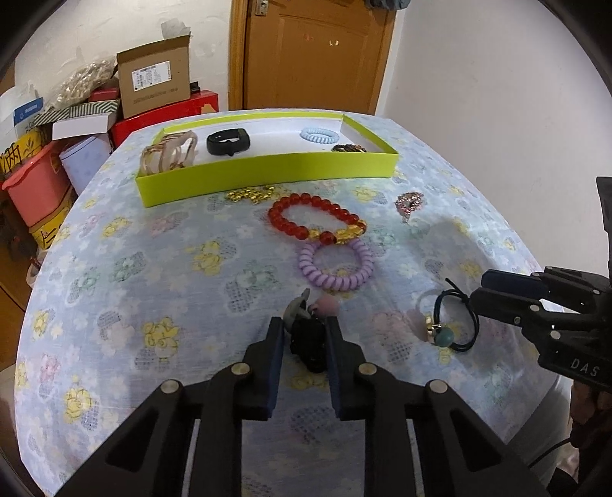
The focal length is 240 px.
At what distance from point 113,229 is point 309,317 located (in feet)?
0.636

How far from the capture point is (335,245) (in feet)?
0.576

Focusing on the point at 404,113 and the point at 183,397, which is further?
the point at 404,113

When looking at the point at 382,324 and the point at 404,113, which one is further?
the point at 404,113

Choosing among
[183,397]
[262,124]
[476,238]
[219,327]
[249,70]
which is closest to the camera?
[183,397]

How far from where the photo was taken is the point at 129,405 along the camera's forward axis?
85 millimetres

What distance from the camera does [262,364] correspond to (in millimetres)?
82

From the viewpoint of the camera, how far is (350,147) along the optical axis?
272 millimetres

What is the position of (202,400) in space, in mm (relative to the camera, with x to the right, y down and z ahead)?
(-34, 47, 65)

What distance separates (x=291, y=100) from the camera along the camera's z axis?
925 millimetres

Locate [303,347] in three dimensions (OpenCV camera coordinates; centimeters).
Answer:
(0.0, 4.3, 11.3)

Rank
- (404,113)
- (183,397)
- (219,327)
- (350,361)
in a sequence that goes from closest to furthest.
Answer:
(183,397) → (350,361) → (219,327) → (404,113)

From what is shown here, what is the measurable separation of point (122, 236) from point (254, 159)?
13.6cm

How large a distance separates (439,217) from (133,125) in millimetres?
858

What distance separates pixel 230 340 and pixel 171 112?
819 millimetres

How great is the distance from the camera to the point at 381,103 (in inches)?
46.96

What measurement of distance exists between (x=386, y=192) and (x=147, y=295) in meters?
0.239

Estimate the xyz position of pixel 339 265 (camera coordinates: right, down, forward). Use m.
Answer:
(0.026, 0.002, 0.164)

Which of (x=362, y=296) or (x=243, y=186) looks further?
(x=243, y=186)

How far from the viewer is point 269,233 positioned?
0.579ft

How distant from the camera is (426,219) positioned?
8.38 inches

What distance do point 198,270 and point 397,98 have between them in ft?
5.091

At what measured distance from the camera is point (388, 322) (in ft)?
0.454
